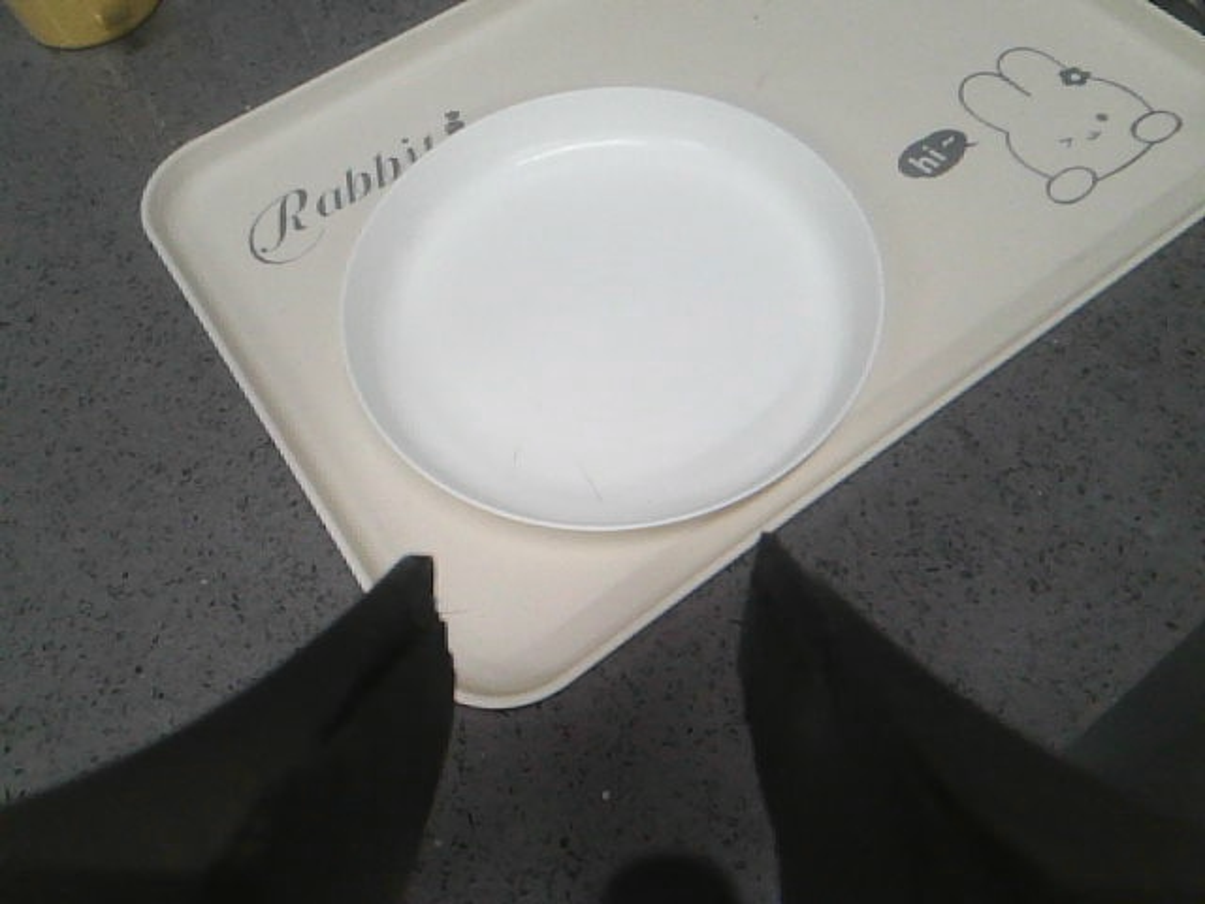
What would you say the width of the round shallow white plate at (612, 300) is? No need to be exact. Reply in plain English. 0.18m or so.
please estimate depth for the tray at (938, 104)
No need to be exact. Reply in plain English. Its depth is about 0.37m.
